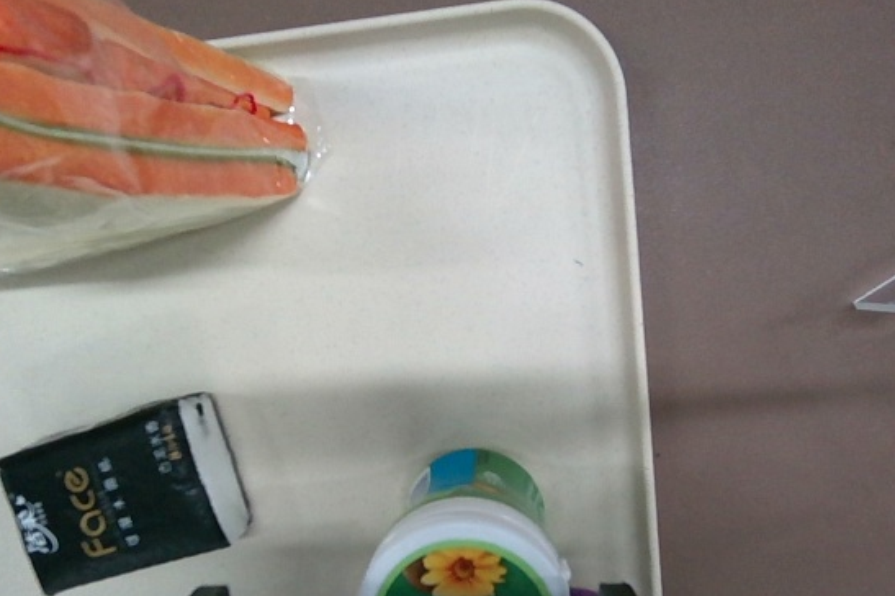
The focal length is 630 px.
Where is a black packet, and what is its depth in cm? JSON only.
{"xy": [123, 495], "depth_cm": 21.2}
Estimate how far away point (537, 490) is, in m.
0.232
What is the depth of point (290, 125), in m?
0.216
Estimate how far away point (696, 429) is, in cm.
23.1
